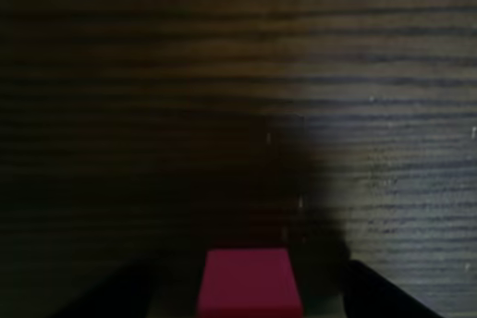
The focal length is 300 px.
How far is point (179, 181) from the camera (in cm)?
9.1
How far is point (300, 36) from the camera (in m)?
0.081
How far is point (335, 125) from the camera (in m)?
0.087
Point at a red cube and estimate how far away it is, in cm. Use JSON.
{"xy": [248, 299], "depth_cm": 7.1}
